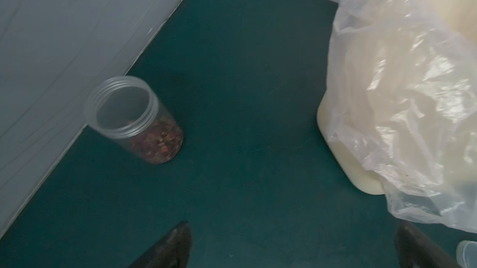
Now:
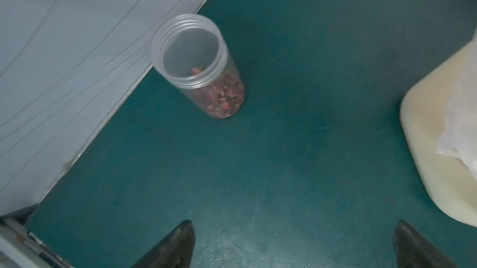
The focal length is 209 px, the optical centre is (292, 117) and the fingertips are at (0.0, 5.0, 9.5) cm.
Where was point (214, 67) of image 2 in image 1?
[147, 114]
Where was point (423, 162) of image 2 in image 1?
[338, 156]
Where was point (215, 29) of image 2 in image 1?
[145, 85]
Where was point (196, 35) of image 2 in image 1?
[127, 93]
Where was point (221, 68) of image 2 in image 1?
[154, 114]
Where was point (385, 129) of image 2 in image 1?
[309, 139]
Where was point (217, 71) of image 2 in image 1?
[151, 117]
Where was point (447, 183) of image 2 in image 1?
[354, 166]
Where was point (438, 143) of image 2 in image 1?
[327, 134]
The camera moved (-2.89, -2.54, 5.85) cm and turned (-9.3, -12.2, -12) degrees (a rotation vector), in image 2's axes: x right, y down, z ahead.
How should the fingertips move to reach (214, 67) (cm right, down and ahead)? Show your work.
In image 1: (147, 114)
Lens distortion: small
Without the rotation = (147, 114) rotated by (9.3, 12.2, 12) degrees = (209, 59)
Parallax in y = 59 - 67 = -8 px, too small to triangulate
Depth by eye ≈ 18.4 cm
Right of the camera ≈ -6.9 cm
Down from the camera ≈ -4.1 cm
From the fingertips = (right, down, depth) - fingertips = (-6.9, -4.1, 18.4) - (0.0, 5.0, 9.5) = (-6.9, -9.1, 8.9) cm
If I closed now, would that point be between the fingertips? no
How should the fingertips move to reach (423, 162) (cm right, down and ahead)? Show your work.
In image 1: (338, 156)
Lens distortion: small
Without the rotation = (338, 156) rotated by (9.3, 12.2, 12) degrees = (380, 137)
Parallax in x = 380 - 423 = -43 px
Pixels from centre = 380 - 292 = 88 px
Depth = (focal length × move right - pixels from centre × move ahead) / parallax = (209 × (-2.89) - 88 × 5.85) / (-43) = (-604.01 - 514.8) / (-43) = -1118.81 / (-43) = 26.0 cm
Right of the camera ≈ 16.5 cm
Down from the camera ≈ 5.3 cm
From the fingertips = (right, down, depth) - fingertips = (16.5, 5.3, 26.0) - (0.0, 5.0, 9.5) = (16.5, 0.3, 16.5) cm
If I closed now, would that point be between the fingertips? no
